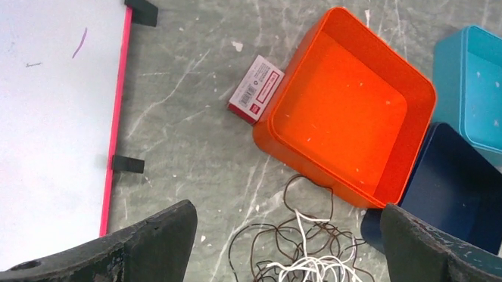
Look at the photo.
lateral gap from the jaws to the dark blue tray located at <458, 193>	0.250 m right
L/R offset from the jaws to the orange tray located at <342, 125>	0.059 m right
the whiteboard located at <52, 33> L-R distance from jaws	0.184 m left
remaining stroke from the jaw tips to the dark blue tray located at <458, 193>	0.210 m
